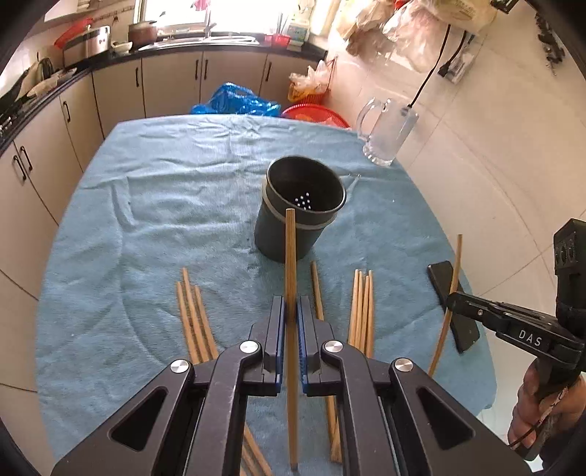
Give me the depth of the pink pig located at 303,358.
This image doesn't seem to have a pink pig in it.

I want the one farther from the camera, the point at 307,365 or the worktop located at 147,205.
Comparing the point at 307,365 with the worktop located at 147,205, the object at greater depth is the worktop located at 147,205.

how far is the point at 119,198 from the point at 189,279 in real life
The straight-line distance between the point at 189,279 and the point at 119,198 is 177 millimeters.

